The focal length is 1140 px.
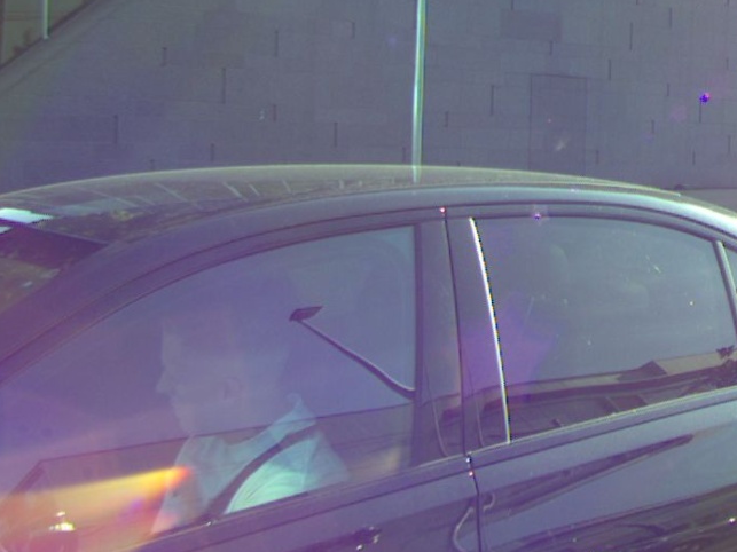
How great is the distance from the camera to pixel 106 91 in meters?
19.5

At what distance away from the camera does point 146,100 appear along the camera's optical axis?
19.7m

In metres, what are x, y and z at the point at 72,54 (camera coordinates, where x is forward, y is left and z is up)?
(19.12, 4.57, 3.43)

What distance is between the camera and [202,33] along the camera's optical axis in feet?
65.7

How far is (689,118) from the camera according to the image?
2557 centimetres

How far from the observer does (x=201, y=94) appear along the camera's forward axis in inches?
793

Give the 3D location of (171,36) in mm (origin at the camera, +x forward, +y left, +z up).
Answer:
(19792, 3217, 3886)

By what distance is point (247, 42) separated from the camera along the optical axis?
803 inches

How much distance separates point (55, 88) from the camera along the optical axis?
19.1 m

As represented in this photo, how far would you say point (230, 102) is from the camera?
67.0ft

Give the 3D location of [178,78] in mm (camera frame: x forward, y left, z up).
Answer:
(19932, 3111, 3222)

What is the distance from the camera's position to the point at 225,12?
20.2 m
